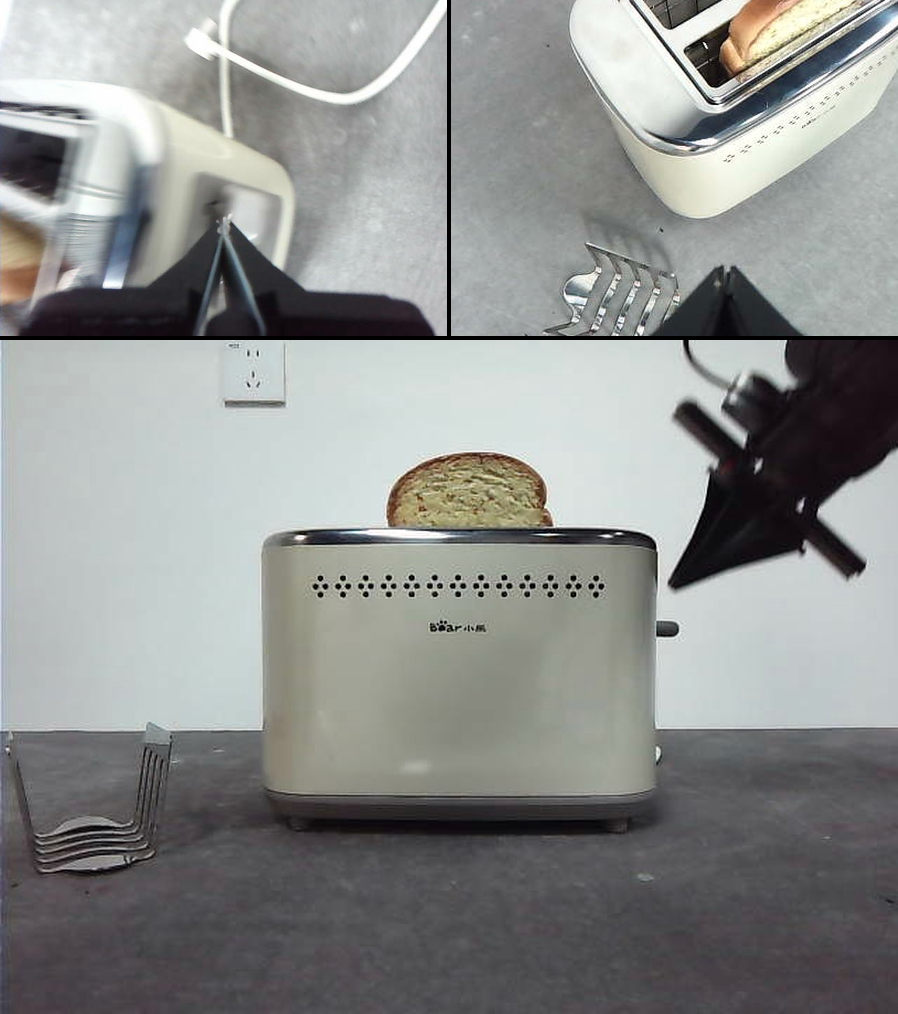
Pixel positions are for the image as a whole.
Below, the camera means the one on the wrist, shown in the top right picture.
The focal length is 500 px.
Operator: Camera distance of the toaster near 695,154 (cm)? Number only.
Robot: 31
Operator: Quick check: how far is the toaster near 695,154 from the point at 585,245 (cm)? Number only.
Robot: 21
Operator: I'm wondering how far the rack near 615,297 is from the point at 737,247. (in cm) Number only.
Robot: 12
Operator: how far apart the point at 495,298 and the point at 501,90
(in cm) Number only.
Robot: 21
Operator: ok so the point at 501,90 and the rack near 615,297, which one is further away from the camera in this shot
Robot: point at 501,90
